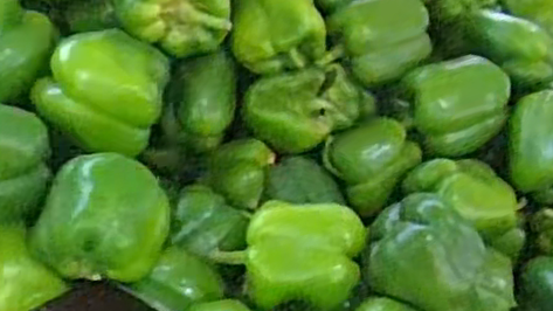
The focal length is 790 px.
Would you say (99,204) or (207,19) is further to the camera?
(207,19)

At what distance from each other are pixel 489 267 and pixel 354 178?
0.144 metres

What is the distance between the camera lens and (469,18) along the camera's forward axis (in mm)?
823

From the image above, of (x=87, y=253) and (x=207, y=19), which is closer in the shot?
(x=87, y=253)

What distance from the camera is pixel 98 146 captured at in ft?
2.117

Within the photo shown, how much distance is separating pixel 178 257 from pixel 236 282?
5.1cm

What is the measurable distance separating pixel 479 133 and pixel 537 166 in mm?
63

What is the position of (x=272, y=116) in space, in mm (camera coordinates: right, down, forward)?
(-3, -35, 705)

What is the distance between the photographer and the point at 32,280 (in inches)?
24.15

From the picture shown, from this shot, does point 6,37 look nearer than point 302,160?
Yes

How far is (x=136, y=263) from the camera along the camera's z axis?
580mm

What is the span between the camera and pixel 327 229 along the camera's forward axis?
61.9cm

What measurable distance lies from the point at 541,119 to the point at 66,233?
0.435 meters

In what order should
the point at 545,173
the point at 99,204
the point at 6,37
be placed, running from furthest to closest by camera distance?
the point at 545,173, the point at 6,37, the point at 99,204

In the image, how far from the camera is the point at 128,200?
23.16 inches

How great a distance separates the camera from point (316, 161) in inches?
29.27

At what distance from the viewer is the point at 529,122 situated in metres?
0.734

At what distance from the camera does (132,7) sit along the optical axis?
669mm

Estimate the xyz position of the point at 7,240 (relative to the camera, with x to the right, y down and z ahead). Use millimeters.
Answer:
(-200, 64, 612)

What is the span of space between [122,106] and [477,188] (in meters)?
0.304

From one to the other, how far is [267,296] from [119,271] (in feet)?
0.365

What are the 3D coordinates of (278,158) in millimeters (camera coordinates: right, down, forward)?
(2, 3, 737)

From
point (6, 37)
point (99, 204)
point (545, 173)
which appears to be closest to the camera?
point (99, 204)
